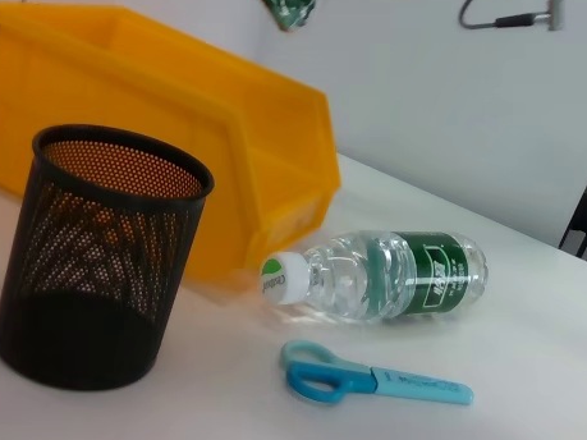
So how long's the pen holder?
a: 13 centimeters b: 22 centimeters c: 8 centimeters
a: 13 centimeters

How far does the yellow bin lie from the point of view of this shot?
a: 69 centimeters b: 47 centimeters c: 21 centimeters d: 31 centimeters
b: 47 centimeters

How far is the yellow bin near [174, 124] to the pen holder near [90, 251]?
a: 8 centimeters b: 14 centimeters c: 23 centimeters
b: 14 centimeters

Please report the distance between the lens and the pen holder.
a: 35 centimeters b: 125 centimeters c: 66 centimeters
a: 35 centimeters

